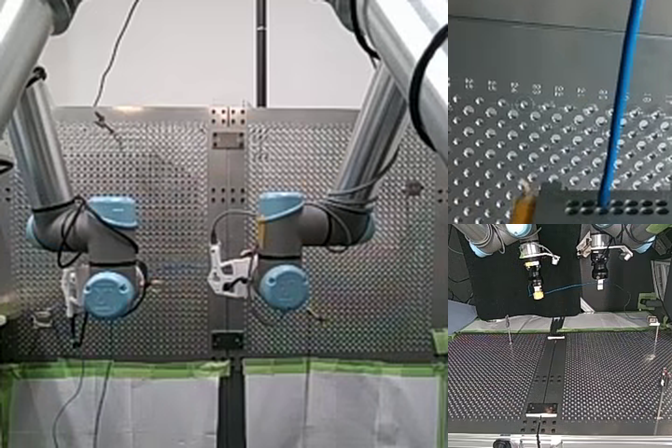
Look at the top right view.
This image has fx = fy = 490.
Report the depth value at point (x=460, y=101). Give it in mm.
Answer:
453 mm.
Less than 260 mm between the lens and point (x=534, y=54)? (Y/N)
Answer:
N
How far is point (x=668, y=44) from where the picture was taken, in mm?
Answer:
I'd say 424 mm.
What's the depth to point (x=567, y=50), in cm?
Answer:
Close to 43.3 cm.
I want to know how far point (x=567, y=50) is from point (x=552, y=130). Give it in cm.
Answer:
My estimate is 7.4 cm.
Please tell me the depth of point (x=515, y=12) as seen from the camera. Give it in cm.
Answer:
It's roughly 42.9 cm from the lens.
